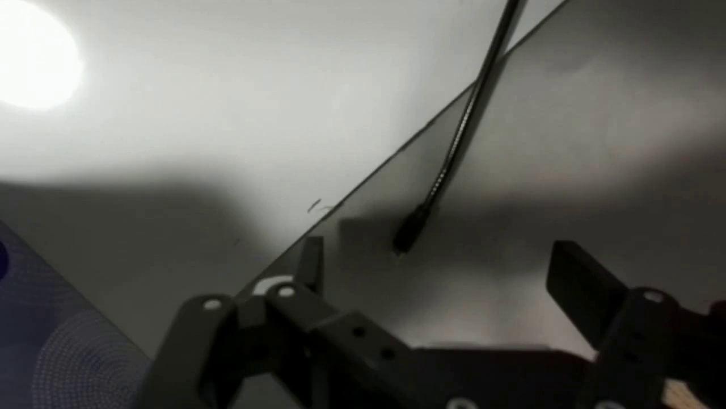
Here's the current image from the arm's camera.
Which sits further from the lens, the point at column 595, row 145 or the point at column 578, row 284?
point at column 595, row 145

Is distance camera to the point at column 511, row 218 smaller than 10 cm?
no

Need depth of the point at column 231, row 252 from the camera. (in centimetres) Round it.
18

